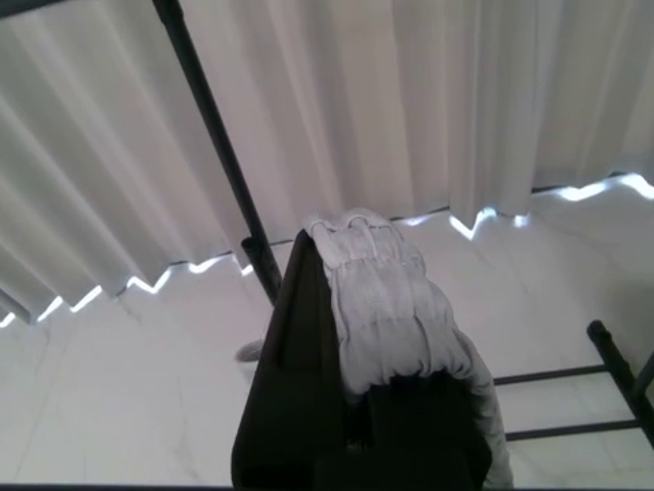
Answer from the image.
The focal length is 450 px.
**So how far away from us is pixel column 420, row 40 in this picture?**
Approximately 117.6 centimetres.

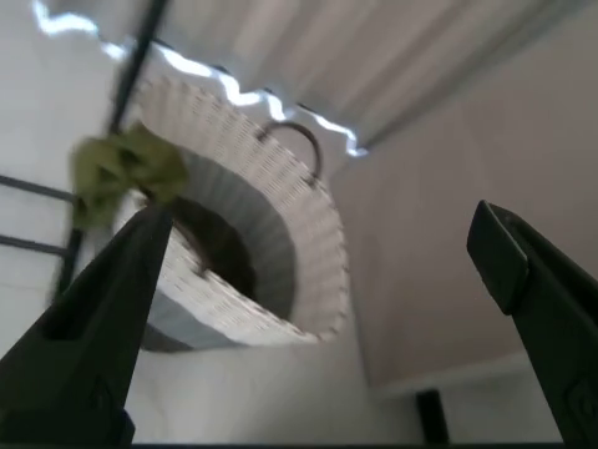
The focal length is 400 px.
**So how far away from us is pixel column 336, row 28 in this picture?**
Approximately 131.9 centimetres.

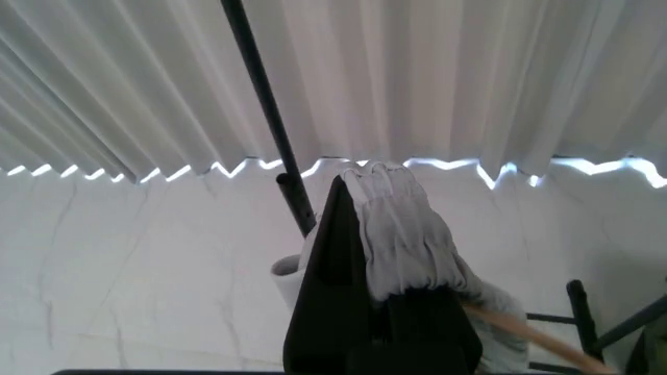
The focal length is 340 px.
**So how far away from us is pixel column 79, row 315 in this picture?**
Approximately 134.2 centimetres.

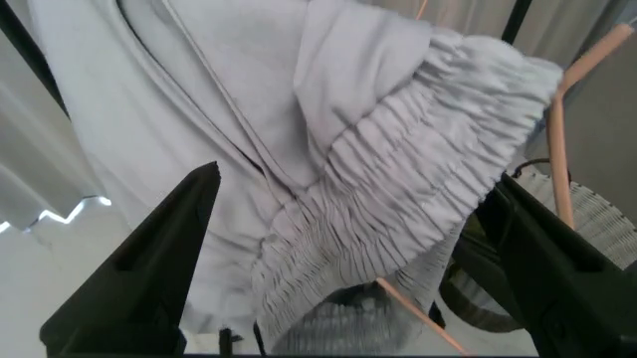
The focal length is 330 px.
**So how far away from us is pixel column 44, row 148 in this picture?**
Approximately 127.4 centimetres.

